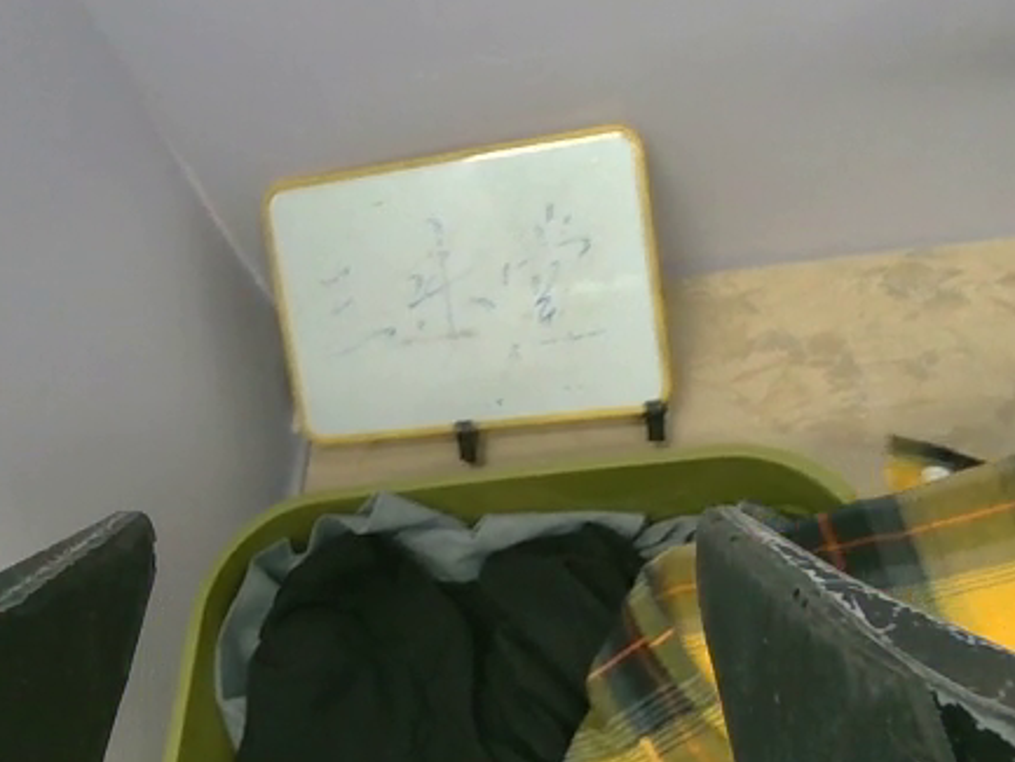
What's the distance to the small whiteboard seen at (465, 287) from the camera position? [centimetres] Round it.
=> About 70 centimetres
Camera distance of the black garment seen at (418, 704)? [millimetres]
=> About 502 millimetres
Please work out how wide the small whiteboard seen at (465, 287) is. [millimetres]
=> About 206 millimetres
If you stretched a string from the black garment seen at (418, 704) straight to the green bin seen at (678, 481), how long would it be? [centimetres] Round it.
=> About 19 centimetres
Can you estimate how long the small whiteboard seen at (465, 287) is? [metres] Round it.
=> About 0.30 metres
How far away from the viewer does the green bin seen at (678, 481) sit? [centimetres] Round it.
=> About 52 centimetres
